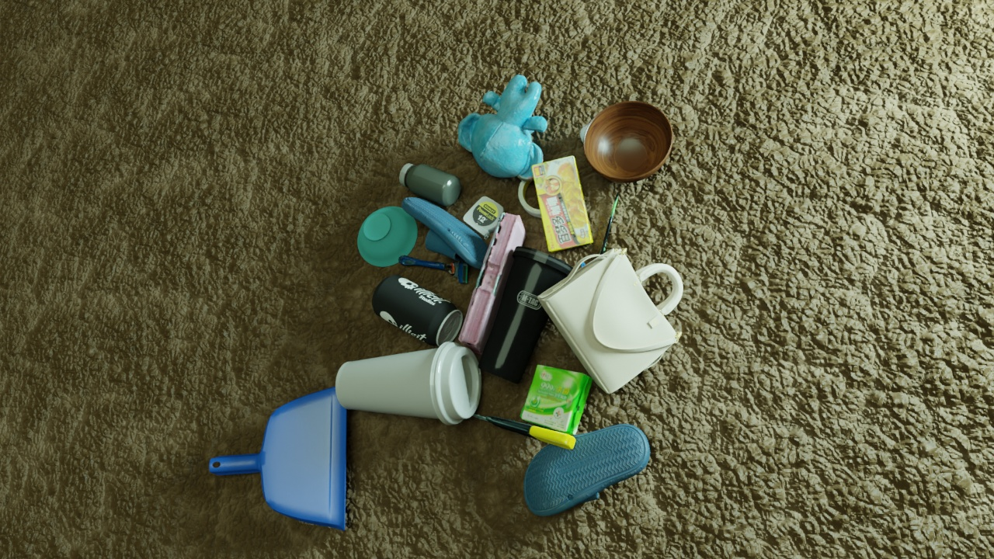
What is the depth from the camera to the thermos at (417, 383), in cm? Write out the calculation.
Opposite edges: (338, 370), (480, 391)
Actual size across the line of sight ≈ 23.6 cm
Size in the image = √((480 - 338)² + (391 - 370)²) = 144 px
Focal length ≈ 710 px
Depth = focal length · actual size / size in the image = 710 · 23.6 / 144 = 116.4 cm
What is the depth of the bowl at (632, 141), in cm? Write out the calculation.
Opposite edges: (580, 136), (672, 136)
Actual size across the line of sight ≈ 15.8 cm
Size in the image = 672 - 580 = 92 px
Depth = focal length · actual size / size in the image = 710 · 15.8 / 92 = 121.9 cm
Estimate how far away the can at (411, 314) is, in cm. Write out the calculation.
Opposite edges: (375, 288), (458, 333)
Actual size across the line of sight ≈ 16.2 cm
Size in the image = √((458 - 375)² + (333 - 288)²) = 94 px
Depth = focal length · actual size / size in the image = 710 · 16.2 / 94 = 122.4 cm
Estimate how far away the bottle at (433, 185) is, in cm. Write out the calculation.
Opposite edges: (400, 170), (459, 195)
Actual size across the line of sight ≈ 11.7 cm
Size in the image = √((459 - 400)² + (195 - 170)²) = 64 px
Depth = focal length · actual size / size in the image = 710 · 11.7 / 64 = 129.8 cm
